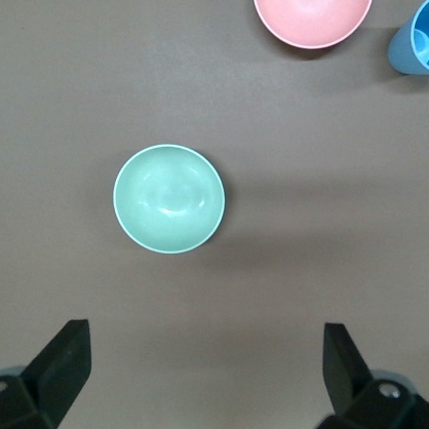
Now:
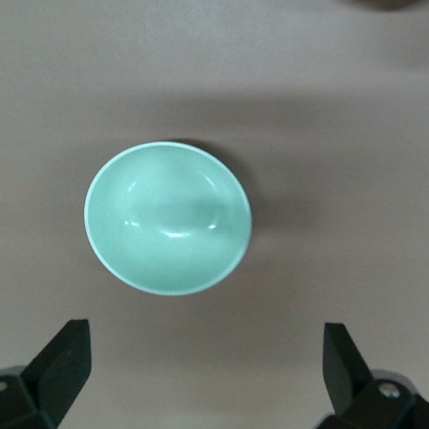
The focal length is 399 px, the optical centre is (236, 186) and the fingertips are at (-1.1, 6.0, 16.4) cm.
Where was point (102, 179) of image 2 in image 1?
[125, 171]
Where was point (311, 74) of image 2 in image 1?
[263, 101]
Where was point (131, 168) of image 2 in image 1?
[145, 164]
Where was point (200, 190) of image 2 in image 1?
[192, 180]
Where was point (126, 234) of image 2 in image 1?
[141, 213]
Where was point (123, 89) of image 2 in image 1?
[139, 115]
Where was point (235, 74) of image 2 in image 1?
[213, 103]
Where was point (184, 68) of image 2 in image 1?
[179, 100]
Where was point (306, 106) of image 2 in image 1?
[260, 122]
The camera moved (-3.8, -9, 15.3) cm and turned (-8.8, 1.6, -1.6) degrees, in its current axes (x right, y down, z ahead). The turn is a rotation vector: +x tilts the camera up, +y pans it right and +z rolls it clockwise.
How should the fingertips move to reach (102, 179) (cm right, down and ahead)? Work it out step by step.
Match in image 1: (125, 171)
Lens distortion: small
Corrected for the turn = (125, 171) rotated by (8.8, -1.6, 1.6) degrees = (112, 105)
Shift in y = 105 - 179 = -74 px
Pixels from centre = 105 - 186 = -81 px
Depth = (focal length · move down - pixels from centre · move ahead) / shift = (399 · (-9) - (-81) · 15.3) / (-74) = (-3591 - (-1239.3)) / (-74) = -2351.7 / (-74) = 31.8 cm
Right of the camera = (x - centre x) · depth / focal length = (102 - 236) · 31.8 / 399 = -10.7 cm
Down from the camera = (y - centre y) · depth / focal length = (179 - 186) · 31.8 / 399 = -0.6 cm
From the fingertips = (right, down, depth) - fingertips = (-10.7, -0.6, 31.8) - (-1.1, 6.0, 16.4) = (-9.6, -6.6, 15.4) cm
Would closing now pinch that exact spot? no
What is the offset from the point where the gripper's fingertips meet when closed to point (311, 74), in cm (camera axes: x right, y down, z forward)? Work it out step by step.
Match in image 1: (263, 101)
Lens distortion: small
Corrected for the turn = (263, 101) rotated by (8.8, -1.6, 1.6) degrees = (256, 35)
Shift in x = 256 - 311 = -55 px
Pixels from centre = 256 - 236 = 20 px
Depth = (focal length · move right - pixels from centre · move ahead) / shift = (399 · (-3.8) - 20 · 15.3) / (-55) = (-1516.2 - 306) / (-55) = -1822.2 / (-55) = 33.1 cm
Right of the camera = (x - centre x) · depth / focal length = (311 - 236) · 33.1 / 399 = 6.2 cm
Down from the camera = (y - centre y) · depth / focal length = (74 - 186) · 33.1 / 399 = -9.3 cm
From the fingertips = (right, down, depth) - fingertips = (6.2, -9.3, 33.1) - (-1.1, 6.0, 16.4) = (7.3, -15.3, 16.7) cm
Would closing now pinch that exact spot? no
